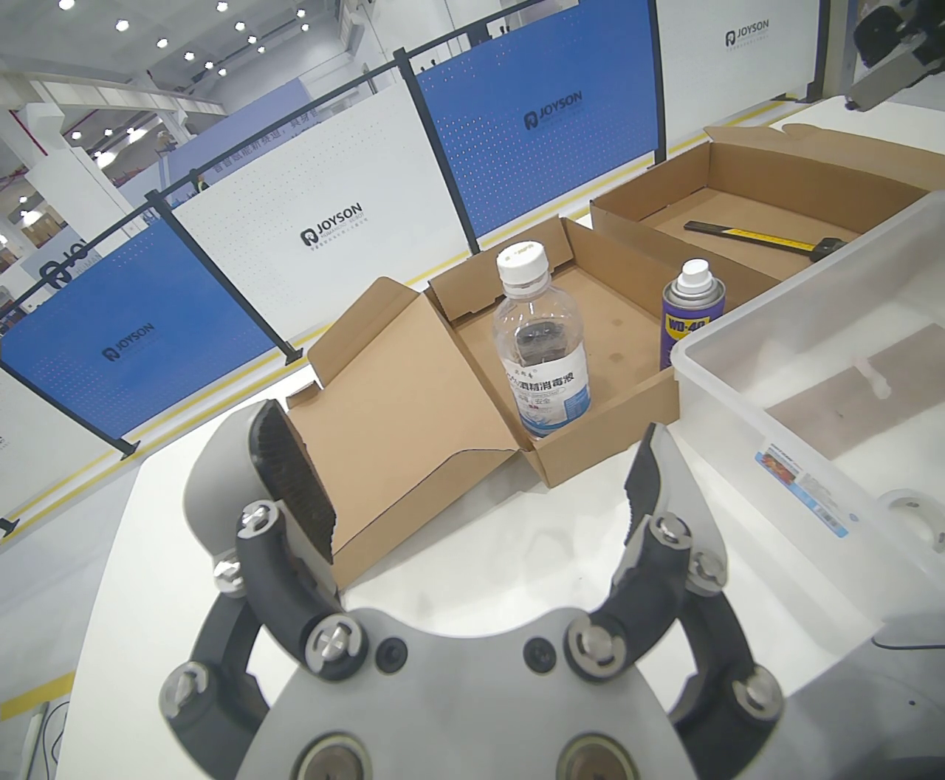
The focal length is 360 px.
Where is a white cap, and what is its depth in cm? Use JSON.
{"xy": [523, 264], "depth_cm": 21.0}
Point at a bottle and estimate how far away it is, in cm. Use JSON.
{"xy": [536, 326], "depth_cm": 23.3}
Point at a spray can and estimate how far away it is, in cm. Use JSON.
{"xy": [694, 299], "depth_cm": 25.9}
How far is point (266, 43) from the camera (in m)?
2.659
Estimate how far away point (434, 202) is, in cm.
221.1
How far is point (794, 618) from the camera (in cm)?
19.8
